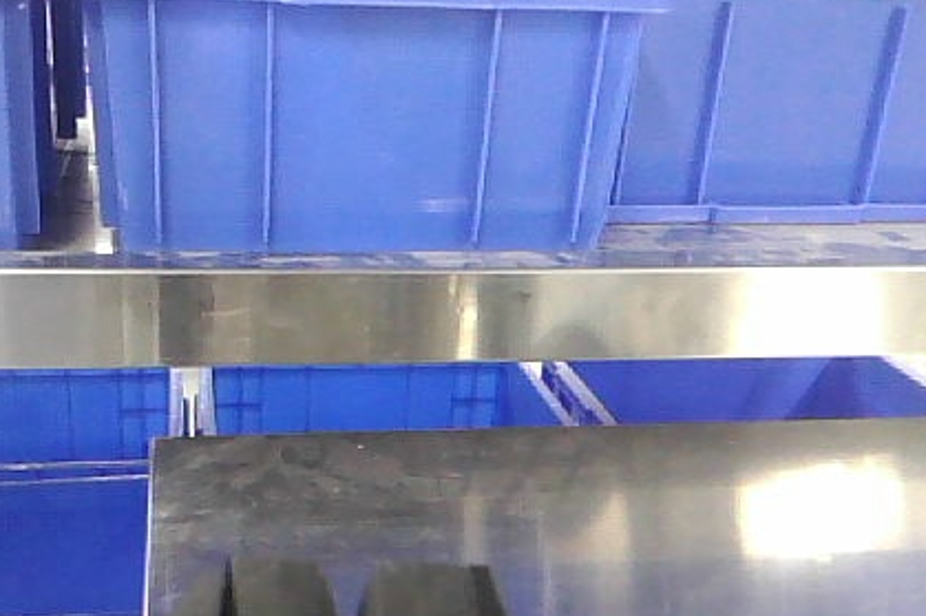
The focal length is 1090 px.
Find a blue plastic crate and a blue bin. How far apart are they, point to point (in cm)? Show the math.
Blue plastic crate: pixel (288, 107), depth ≈ 63.9 cm
Blue bin: pixel (794, 102), depth ≈ 78.6 cm
Offset across the image ≈ 36.3 cm
Depth offset = 78.6 − 63.9 = 14.7 cm
Distance = √(offset across the image² + depth offset²) = √(36.3² + 14.7²) = 39.2 cm
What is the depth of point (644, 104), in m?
0.77
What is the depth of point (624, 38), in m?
0.65
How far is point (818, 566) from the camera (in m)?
0.54
